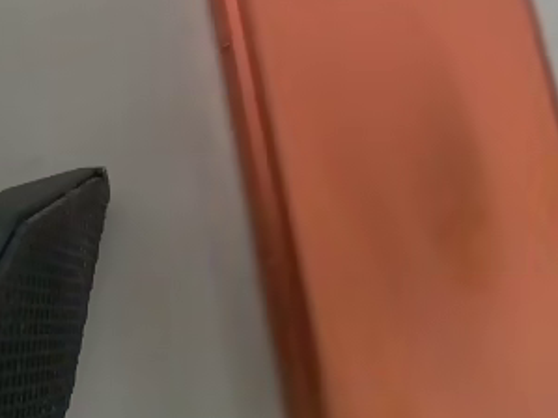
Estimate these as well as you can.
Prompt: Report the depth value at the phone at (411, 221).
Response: 0.117 m

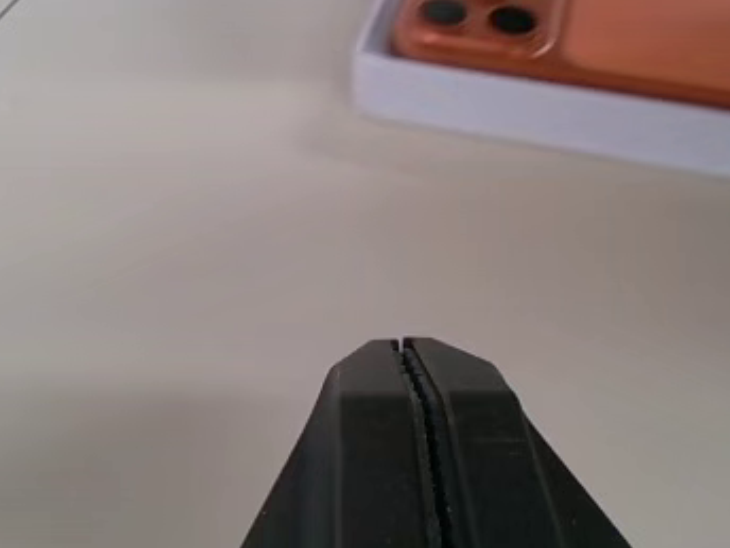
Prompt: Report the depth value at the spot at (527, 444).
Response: 0.073 m

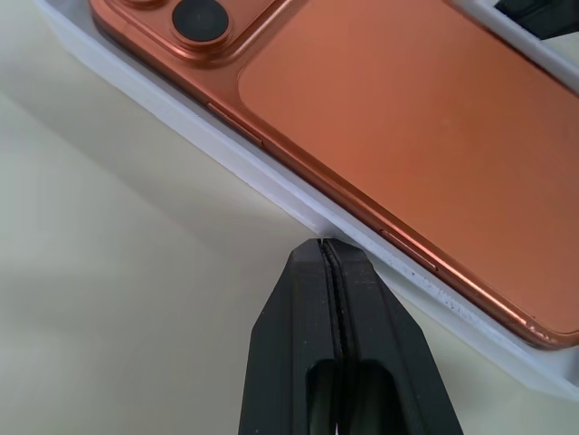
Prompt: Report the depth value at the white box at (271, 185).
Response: 0.092 m

